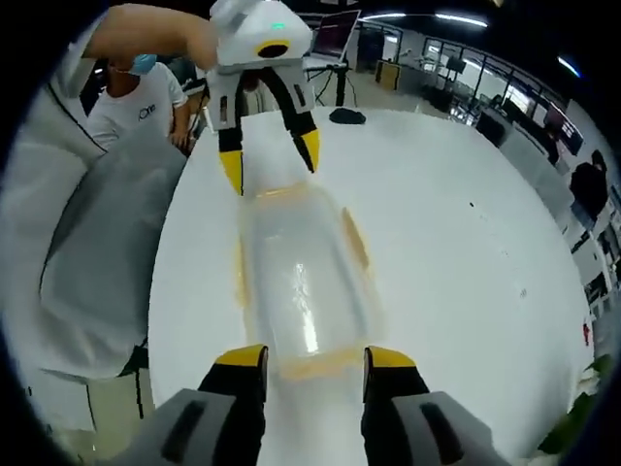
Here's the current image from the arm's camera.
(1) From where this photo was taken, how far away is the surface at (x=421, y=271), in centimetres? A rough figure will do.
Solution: about 25 centimetres
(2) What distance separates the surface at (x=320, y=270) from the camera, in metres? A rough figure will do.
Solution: about 0.25 metres
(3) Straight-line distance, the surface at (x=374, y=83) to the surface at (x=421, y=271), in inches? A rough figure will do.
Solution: about 206 inches
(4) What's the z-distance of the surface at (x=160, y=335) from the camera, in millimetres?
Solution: about 197 millimetres
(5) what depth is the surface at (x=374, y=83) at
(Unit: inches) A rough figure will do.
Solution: about 137 inches
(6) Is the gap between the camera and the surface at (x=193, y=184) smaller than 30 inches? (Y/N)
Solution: Y
